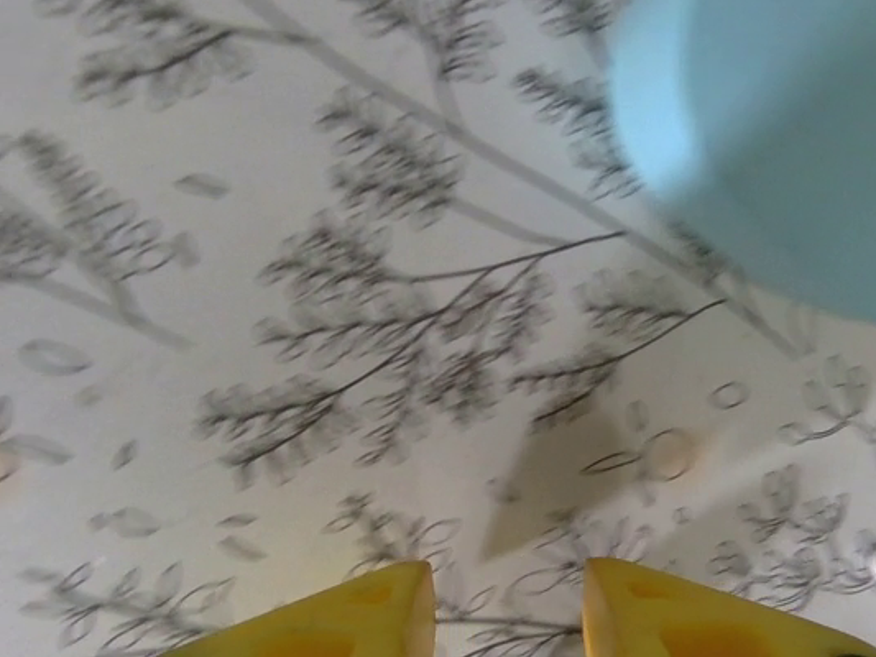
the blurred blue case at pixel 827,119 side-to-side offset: Right by 1.3 in
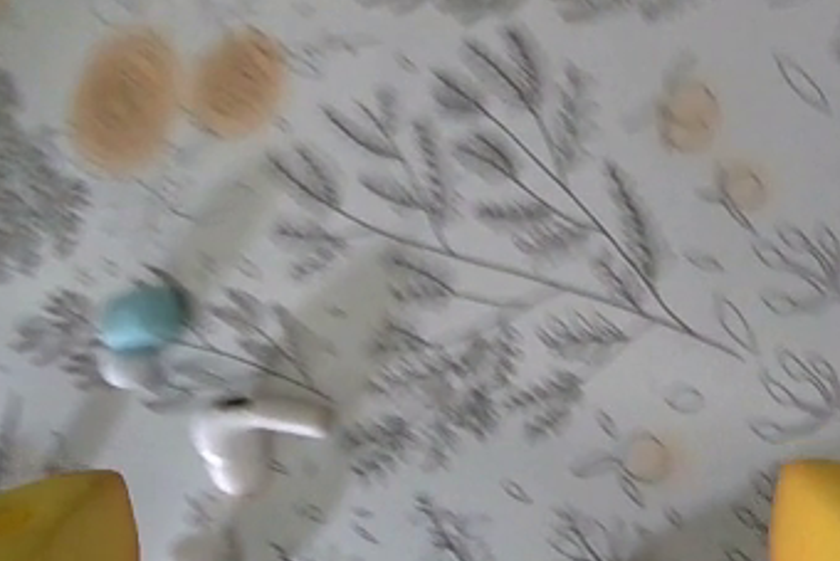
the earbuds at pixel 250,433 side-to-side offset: Left by 1.7 in
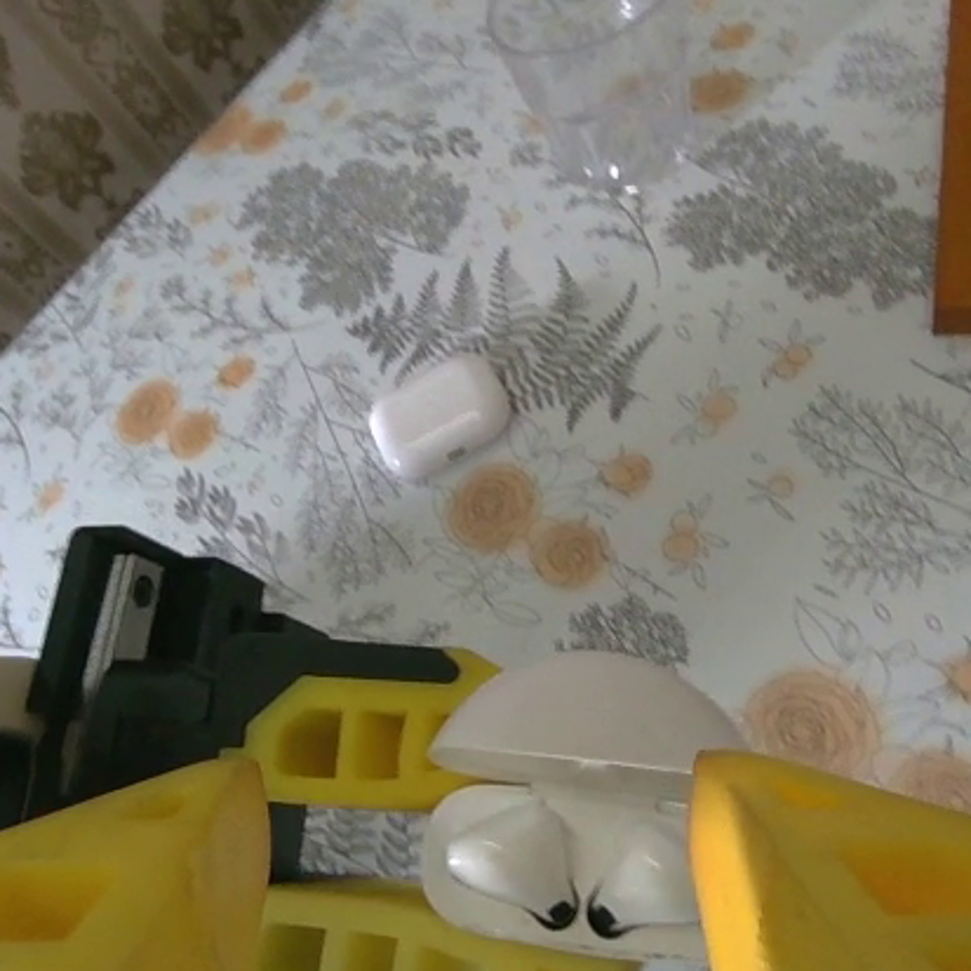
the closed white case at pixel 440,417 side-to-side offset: Left by 0.4 in
